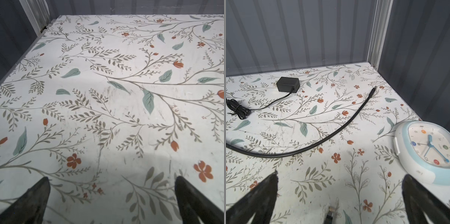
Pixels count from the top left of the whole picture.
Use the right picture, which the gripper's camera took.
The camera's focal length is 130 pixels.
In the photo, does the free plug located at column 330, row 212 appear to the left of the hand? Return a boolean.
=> true
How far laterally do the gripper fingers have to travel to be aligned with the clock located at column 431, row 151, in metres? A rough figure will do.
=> 0.14 metres right
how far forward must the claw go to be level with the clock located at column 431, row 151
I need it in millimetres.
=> 84 millimetres
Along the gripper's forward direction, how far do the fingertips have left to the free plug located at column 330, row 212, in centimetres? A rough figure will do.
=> 3 centimetres
